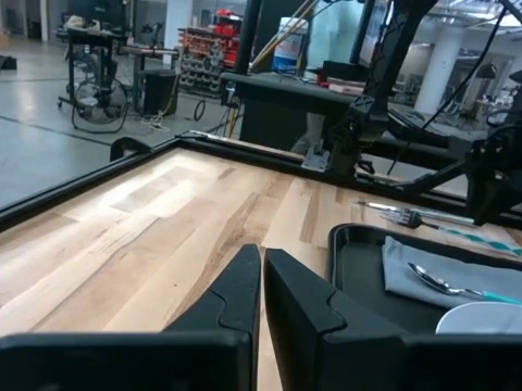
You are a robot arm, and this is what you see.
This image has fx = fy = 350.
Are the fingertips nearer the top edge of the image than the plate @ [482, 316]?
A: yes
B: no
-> A
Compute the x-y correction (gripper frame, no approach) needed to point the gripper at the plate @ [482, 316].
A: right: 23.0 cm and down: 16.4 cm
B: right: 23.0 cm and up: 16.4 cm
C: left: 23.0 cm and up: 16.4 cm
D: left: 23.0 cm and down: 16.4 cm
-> A
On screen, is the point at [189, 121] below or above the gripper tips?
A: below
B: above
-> B
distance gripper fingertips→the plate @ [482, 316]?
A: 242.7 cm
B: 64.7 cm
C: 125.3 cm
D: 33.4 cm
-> D
